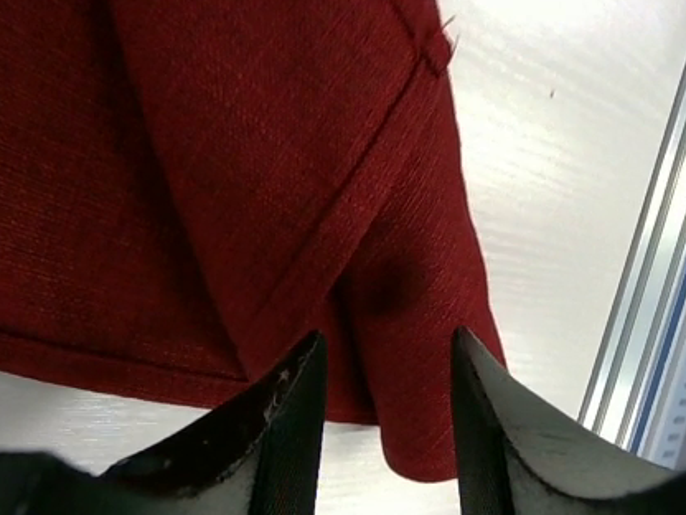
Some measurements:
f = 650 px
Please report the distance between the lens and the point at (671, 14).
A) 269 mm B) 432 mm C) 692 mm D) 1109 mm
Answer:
A) 269 mm
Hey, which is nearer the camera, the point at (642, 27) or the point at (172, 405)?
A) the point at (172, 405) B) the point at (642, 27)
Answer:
A) the point at (172, 405)
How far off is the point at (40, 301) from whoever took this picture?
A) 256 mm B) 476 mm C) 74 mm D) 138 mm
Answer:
D) 138 mm
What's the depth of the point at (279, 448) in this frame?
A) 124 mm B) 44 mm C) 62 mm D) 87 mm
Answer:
D) 87 mm
